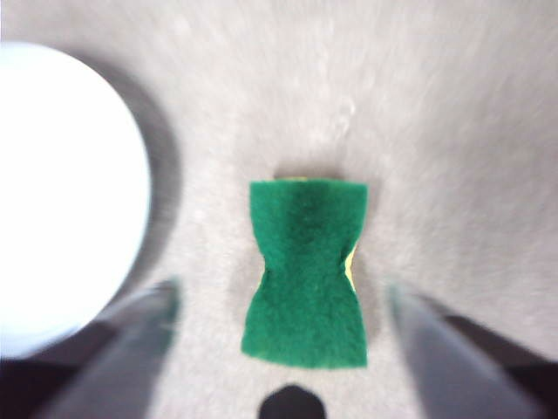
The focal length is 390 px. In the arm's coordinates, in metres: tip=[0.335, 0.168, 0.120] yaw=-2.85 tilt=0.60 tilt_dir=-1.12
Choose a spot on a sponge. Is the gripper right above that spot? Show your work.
Sponge: at (305, 318)
Where the gripper would land: (299, 289)
Error right in the image ≈ 0.004 m
Error up in the image ≈ -0.015 m
Image right, in the arm's axes = (cos(yaw), sin(yaw)) = (cos(-2.85), sin(-2.85)) = (-0.958, -0.287)
Image up, in the arm's axes = (-sin(yaw), cos(yaw)) = (0.287, -0.958)
Move = error right × image right + error up × image up = 0.004 × (-0.958, -0.287) + (-0.015) × (0.287, -0.958) = (-0.008, 0.013) m
Target = tip + move = (0.335, 0.168) + (-0.008, 0.013) = (0.327, 0.181) m
Distance to move = √((-0.008)² + 0.013²) = 0.015 m
Lined up (within 0.02 m)? 0.015 < 0.02, so yes
